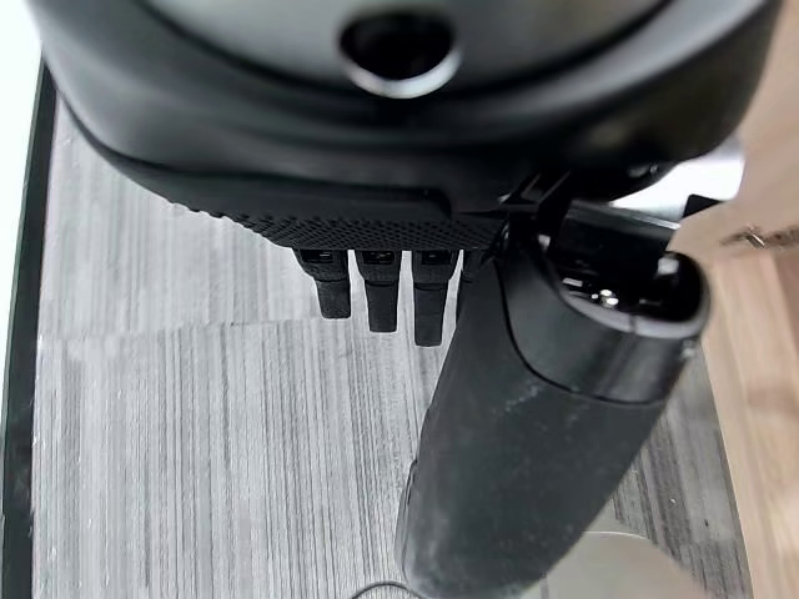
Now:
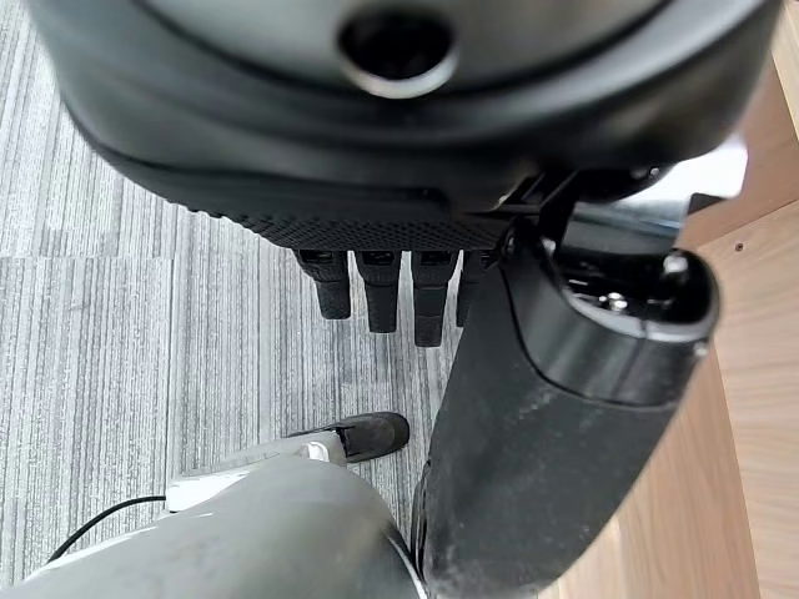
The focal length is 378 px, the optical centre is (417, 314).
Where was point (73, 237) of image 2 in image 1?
hidden
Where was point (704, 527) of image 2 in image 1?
out of view
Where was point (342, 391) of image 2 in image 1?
hidden
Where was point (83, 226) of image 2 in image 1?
hidden
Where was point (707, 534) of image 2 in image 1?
out of view
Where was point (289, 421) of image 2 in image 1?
hidden
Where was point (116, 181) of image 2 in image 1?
hidden
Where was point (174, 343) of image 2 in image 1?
[412, 377]
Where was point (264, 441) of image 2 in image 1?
hidden
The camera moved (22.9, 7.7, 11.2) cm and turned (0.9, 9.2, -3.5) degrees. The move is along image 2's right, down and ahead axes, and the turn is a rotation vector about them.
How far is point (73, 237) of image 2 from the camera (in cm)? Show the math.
In image 1: hidden, so can't triangulate
Estimated depth ≈ 56.0 cm
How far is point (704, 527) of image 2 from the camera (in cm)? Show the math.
In image 1: out of view, so can't triangulate
Estimated depth ≈ 51.8 cm
